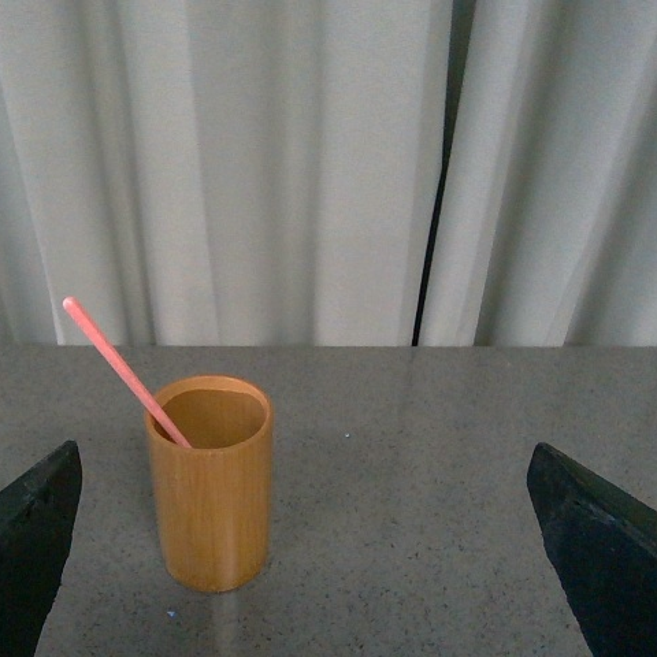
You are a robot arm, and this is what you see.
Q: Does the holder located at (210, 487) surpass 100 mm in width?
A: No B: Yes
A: A
